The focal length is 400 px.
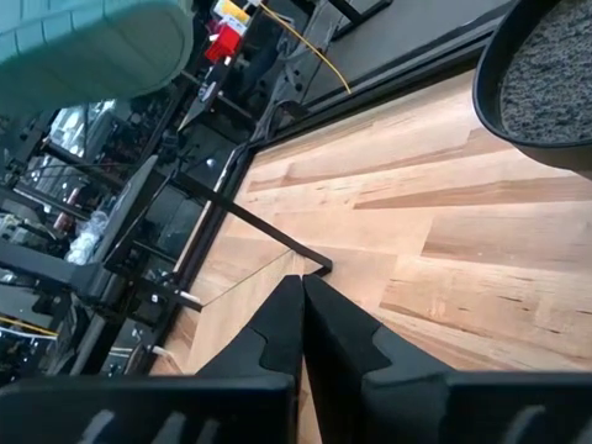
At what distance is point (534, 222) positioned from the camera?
253 mm

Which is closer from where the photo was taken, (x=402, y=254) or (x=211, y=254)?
(x=402, y=254)

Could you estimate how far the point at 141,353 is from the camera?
2.381 feet

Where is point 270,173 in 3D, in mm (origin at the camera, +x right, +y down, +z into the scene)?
(-45, -84, 687)

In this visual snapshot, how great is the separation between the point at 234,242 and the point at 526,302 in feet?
1.627

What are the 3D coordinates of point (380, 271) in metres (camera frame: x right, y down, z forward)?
(0.071, 0.042, 0.344)

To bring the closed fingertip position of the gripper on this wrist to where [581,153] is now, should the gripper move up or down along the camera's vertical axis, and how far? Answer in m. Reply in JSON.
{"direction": "up", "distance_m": 0.043}

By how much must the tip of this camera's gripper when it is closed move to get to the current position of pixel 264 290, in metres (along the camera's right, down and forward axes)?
(-0.034, 0.048, 0.280)

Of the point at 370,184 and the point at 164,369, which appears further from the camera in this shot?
the point at 164,369

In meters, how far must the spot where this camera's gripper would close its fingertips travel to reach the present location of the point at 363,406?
0.052

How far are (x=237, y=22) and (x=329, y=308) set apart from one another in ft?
9.723

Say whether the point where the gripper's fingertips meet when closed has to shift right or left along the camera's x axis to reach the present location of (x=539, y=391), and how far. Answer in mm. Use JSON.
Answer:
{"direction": "right", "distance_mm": 19}

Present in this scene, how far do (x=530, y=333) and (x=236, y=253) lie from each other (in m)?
0.474

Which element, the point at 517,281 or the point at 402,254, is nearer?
the point at 517,281

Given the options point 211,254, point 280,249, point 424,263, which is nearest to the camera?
point 424,263

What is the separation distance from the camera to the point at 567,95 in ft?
0.575

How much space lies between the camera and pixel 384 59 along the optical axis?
9.154ft

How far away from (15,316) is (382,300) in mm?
3937

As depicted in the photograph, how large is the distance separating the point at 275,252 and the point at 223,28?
2577 millimetres

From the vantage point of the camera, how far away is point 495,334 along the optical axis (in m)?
0.240

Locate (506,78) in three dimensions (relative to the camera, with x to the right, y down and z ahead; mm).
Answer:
(105, -72, 208)

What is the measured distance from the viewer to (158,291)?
0.713m

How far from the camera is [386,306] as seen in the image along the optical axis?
31.9 cm

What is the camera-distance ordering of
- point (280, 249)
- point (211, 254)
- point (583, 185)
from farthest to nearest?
point (211, 254) > point (280, 249) > point (583, 185)

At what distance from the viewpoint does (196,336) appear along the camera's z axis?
1.573ft

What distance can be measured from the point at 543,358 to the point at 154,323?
0.661 meters

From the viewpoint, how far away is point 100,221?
1.368 meters
